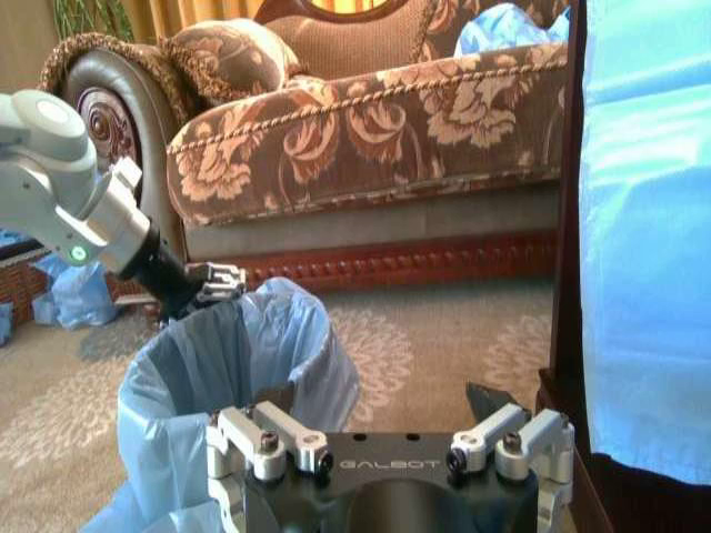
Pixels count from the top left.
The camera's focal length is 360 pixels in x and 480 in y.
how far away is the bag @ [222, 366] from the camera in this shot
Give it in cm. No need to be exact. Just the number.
47

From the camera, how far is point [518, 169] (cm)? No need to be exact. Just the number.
78

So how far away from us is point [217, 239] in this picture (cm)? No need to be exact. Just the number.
100

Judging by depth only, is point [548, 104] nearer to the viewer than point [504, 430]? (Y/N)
N

